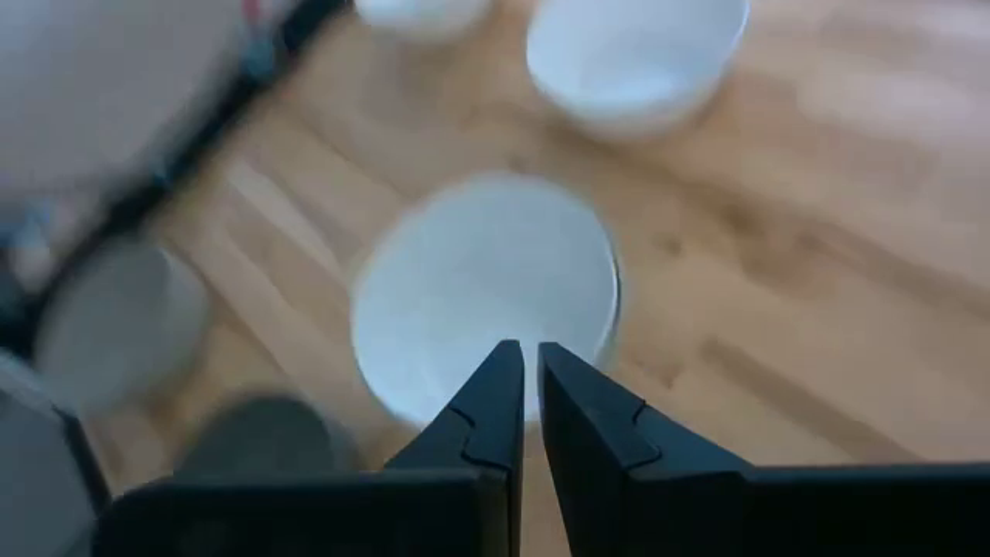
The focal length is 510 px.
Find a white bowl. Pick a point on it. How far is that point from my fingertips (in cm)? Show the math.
Where the fingertips would meet: at (542, 363), depth ≈ 10.9 cm
White bowl: at (627, 56), depth ≈ 42.9 cm
Ahead = object depth − fingertip depth = 42.9 − 10.9 = 32.0 cm
Right of the fingertips ≈ 10.4 cm
Down from the fingertips ≈ -20.8 cm
Total distance = √(ahead² + right² + down²) = √(32.0² + 10.4² + (-20.8)²) = 39.6 cm
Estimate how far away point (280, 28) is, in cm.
62.5
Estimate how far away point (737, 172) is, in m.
0.36
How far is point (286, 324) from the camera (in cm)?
45.1
